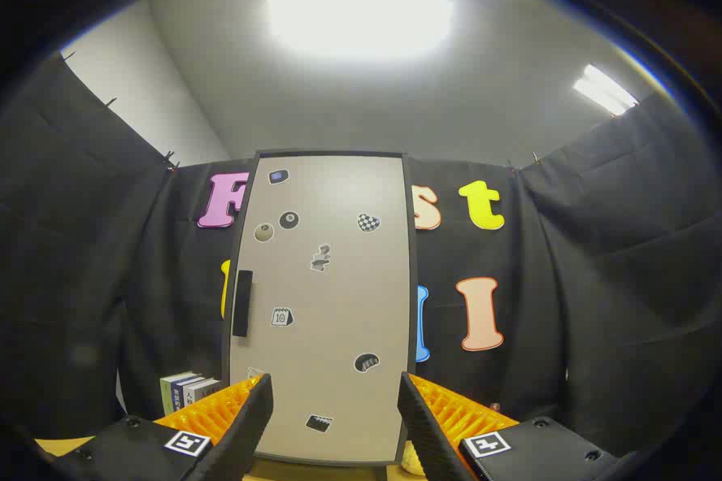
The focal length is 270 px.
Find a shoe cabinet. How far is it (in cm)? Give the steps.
Position in the image: (325, 307)
Edge pixels: (229, 311), (411, 319)
Span in pixels = sqrt((411 - 229)^2 + (319 - 311)^2) = 182 px
True span ≈ 35.5 cm
Distance from the camera = focal length * true span / span in pixels = 270 * 35.5 / 182 = 52.7 cm
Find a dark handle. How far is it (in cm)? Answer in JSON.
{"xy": [241, 303], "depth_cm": 49.6}
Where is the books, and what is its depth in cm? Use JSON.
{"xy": [189, 388], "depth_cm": 55.4}
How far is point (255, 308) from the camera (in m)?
0.50
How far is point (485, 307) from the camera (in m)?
0.84
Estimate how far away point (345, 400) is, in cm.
46.0
